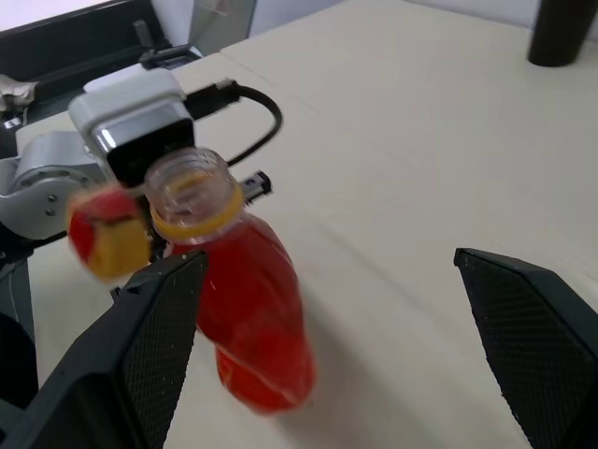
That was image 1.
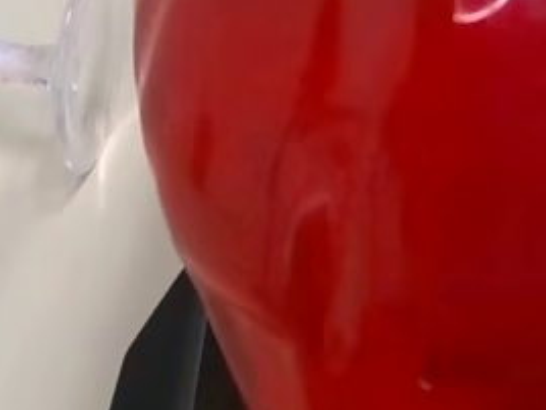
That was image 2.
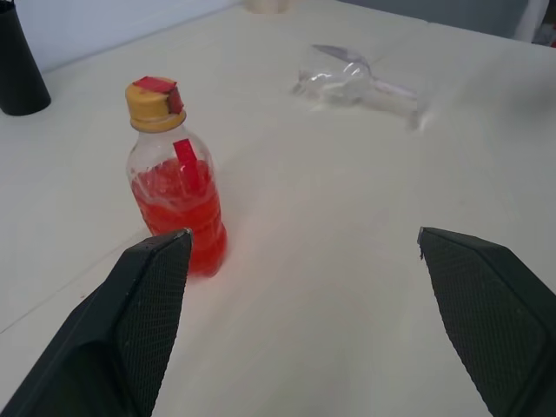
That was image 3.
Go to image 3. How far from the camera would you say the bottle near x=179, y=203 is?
22.0 centimetres.
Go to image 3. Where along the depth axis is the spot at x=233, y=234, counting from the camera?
31.8 centimetres.
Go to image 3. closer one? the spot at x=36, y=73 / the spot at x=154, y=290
The spot at x=154, y=290.
